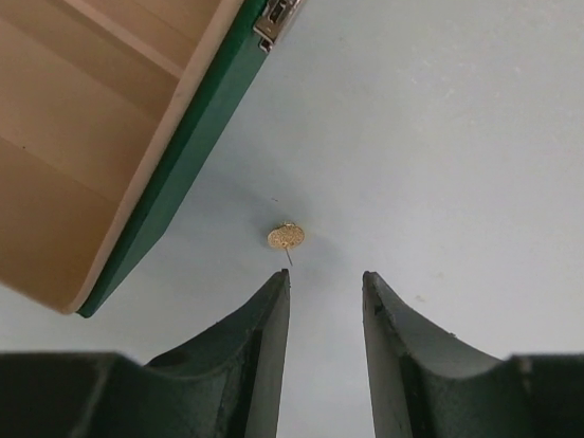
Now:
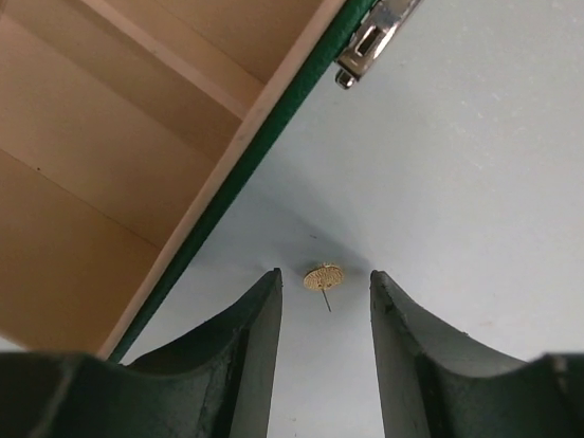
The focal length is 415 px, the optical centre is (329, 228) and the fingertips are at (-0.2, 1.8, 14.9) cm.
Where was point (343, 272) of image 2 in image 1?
[304, 231]
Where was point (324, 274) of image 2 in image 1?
[286, 233]
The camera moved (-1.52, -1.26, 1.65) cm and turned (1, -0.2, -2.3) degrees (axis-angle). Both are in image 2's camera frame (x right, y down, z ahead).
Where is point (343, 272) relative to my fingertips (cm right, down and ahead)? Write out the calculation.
In image 1: (304, 231)
Lens distortion: small
Corrected for the turn = (304, 231) rotated by (-1, 0.2, 2.3) degrees = (305, 237)
Shift in x = 305 − 343 = -38 px
Pixels from centre = 305 − 329 = -24 px
Depth = (focal length × move right − pixels from centre × move ahead) / shift = (415 × (-1.52) − (-24) × 1.65) / (-38) = (-630.8 − (-39.6)) / (-38) = -591.2 / (-38) = 15.6 cm
Right of the camera = (x − centre x) × depth / focal length = (343 − 329) × 15.6 / 415 = 0.5 cm
Down from the camera = (y − centre y) × depth / focal length = (272 − 228) × 15.6 / 415 = 1.7 cm
From the fingertips = (right, down, depth) − fingertips = (0.5, 1.7, 15.6) − (-0.2, 1.8, 14.9) = (0.7, -0.1, 0.7) cm
Would closing now pinch that exact spot? maybe
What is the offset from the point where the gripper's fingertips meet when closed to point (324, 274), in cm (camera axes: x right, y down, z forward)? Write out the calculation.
In image 1: (286, 233)
Lens distortion: small
Corrected for the turn = (286, 233) rotated by (-1, 0.2, 2.3) degrees = (287, 239)
Shift in x = 287 − 324 = -37 px
Pixels from centre = 287 − 329 = -42 px
Depth = (focal length × move right − pixels from centre × move ahead) / shift = (415 × (-1.52) − (-42) × 1.65) / (-37) = (-630.8 − (-69.3)) / (-37) = -561.5 / (-37) = 15.2 cm
Right of the camera = (x − centre x) × depth / focal length = (324 − 329) × 15.2 / 415 = -0.2 cm
Down from the camera = (y − centre y) × depth / focal length = (274 − 228) × 15.2 / 415 = 1.7 cm
From the fingertips = (right, down, depth) − fingertips = (-0.2, 1.7, 15.2) − (-0.2, 1.8, 14.9) = (0.0, -0.1, 0.3) cm
Would closing now pinch that exact spot? yes
